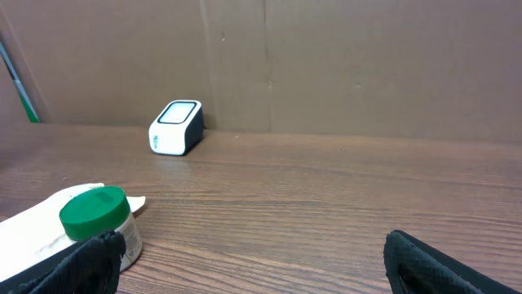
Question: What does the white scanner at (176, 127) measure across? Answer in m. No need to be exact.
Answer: 0.12 metres

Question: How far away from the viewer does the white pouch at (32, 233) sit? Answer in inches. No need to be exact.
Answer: 13 inches

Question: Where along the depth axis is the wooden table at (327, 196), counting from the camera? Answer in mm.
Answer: 412 millimetres

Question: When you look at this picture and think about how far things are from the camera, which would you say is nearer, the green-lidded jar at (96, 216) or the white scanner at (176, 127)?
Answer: The green-lidded jar

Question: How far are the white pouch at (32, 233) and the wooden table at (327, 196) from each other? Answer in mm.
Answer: 402 millimetres

